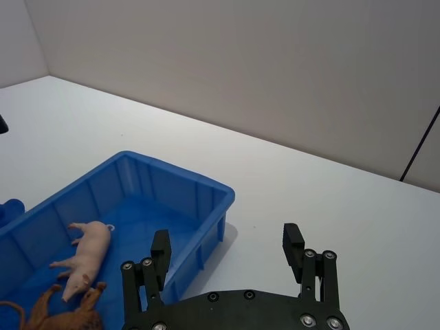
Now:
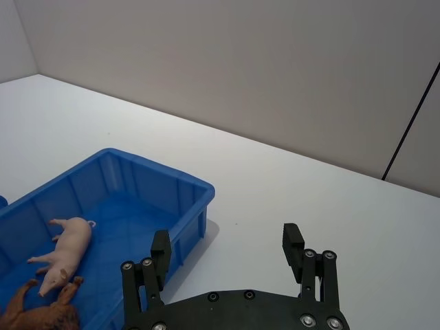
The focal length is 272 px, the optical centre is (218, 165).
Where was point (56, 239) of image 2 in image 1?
[75, 243]
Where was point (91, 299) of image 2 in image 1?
[113, 304]
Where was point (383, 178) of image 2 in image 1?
[401, 179]
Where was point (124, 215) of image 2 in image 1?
[142, 218]
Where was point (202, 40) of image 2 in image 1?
[216, 40]
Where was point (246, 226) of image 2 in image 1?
[265, 229]
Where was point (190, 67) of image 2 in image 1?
[203, 67]
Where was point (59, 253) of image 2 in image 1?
[80, 257]
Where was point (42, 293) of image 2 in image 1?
[65, 299]
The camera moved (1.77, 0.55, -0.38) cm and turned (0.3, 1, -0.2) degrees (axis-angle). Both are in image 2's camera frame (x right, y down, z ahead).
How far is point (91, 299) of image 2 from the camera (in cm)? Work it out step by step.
Match in image 1: (113, 304)
Lens distortion: small
Without the rotation = (113, 304) rotated by (-0.3, -1, 0.2) degrees = (107, 306)
Shift in x = 107 − 91 = 16 px
Pixels from centre = 107 − 218 = -111 px
Depth = (focal length × move right − pixels from centre × move ahead) ÷ shift = (272 × 1.77 − (-111) × (-0.38)) ÷ 16 = (481.44 − 42.18) ÷ 16 = 439.26 ÷ 16 = 27.5 cm
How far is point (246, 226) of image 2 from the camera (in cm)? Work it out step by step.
Match in image 1: (265, 229)
Lens distortion: small
Without the rotation = (265, 229) rotated by (-0.3, -1, 0.2) degrees = (260, 230)
Shift in x = 260 − 246 = 14 px
Pixels from centre = 260 − 218 = 42 px
Depth = (focal length × move right − pixels from centre × move ahead) ÷ shift = (272 × 1.77 − 42 × (-0.38)) ÷ 14 = (481.44 − (-15.96)) ÷ 14 = 497.4 ÷ 14 = 35.5 cm
